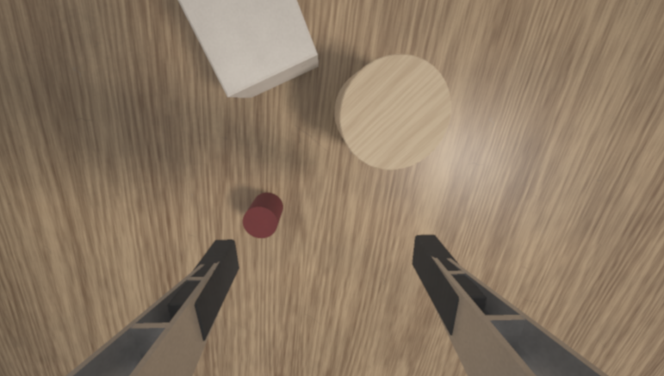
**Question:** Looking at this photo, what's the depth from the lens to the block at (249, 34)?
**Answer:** 4.8 inches.

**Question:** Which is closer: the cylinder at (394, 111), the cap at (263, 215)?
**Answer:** The cylinder.

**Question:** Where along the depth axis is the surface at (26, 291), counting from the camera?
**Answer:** 8.5 inches.

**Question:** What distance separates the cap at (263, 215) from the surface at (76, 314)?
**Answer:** 8.6 inches.

